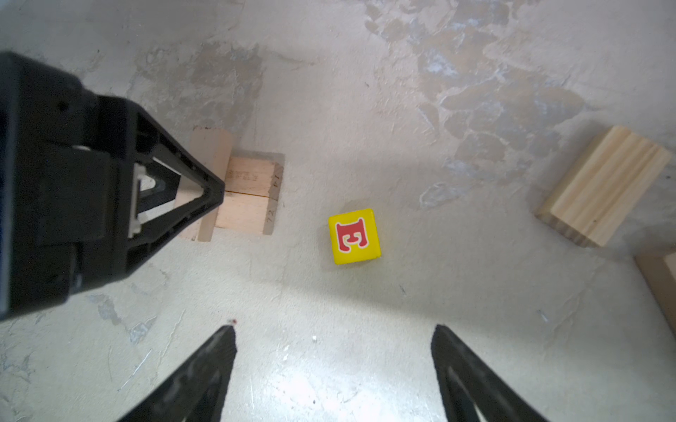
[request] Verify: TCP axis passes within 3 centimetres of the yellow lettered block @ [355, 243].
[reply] yes
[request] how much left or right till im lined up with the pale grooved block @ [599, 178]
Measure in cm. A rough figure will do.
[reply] 15 centimetres right
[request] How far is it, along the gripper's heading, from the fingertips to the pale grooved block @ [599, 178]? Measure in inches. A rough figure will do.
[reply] 2 inches
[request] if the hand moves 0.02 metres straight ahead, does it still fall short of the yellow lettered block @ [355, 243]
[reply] yes
